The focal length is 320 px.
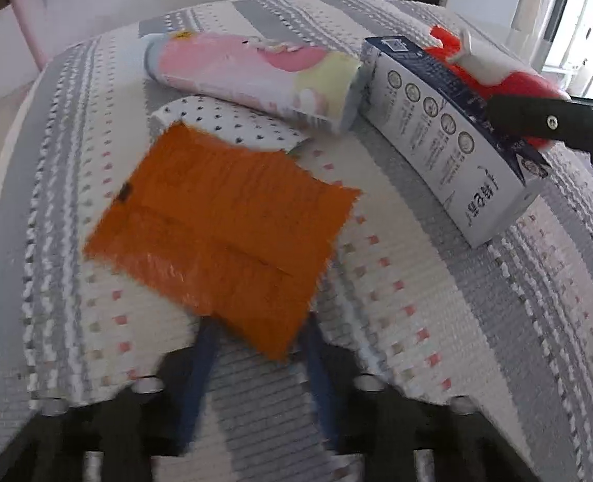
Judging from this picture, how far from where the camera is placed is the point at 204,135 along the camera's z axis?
158 mm

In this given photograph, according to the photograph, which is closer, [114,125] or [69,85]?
[114,125]

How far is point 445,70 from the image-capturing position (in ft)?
0.51

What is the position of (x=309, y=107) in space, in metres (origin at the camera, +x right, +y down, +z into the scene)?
(0.009, -0.077, 0.174)

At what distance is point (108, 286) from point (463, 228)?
0.599ft

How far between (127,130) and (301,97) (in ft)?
0.39

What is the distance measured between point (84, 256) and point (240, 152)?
0.10 metres

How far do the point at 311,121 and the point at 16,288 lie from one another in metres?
0.19

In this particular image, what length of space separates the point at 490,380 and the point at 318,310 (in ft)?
0.29

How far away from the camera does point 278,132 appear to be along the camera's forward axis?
0.18m

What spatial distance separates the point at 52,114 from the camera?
7.73 inches

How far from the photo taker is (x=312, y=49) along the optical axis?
0.16m

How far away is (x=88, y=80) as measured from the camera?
0.22 meters

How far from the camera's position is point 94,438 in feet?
0.19

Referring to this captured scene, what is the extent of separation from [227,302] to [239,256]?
1.9cm

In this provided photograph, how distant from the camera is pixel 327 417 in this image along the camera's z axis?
7.3 centimetres

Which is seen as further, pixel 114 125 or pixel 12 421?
pixel 114 125

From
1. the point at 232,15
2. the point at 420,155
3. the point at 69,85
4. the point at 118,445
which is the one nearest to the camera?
the point at 118,445

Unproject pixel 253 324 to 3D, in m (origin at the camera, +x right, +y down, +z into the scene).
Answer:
(-0.016, 0.032, 0.120)

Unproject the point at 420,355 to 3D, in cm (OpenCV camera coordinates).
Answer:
(5.4, 4.8, 12.4)

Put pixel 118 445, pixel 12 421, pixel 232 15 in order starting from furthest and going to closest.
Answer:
1. pixel 232 15
2. pixel 12 421
3. pixel 118 445

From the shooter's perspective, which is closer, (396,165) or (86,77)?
(396,165)

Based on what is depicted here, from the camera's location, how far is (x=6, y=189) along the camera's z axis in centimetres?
15.4
